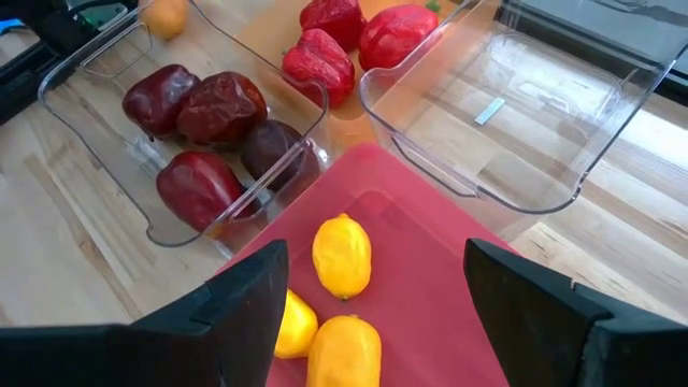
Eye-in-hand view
Operator: From the jaws, how far left or right is the yellow lemon near (299, 320), in inches?
Robot: 2.0 inches left
Operator: alignment move for the red pepper near (316, 60), in inches?
Robot: 1.8 inches left, then 2.3 inches up
Operator: gripper to the yellow fruit near (342, 242): go left or go right?
Robot: left
Operator: vertical offset, wrist-cam image, gripper line to the yellow lemon near (299, 320)
Measure in inches.
Robot: 5.0 inches down
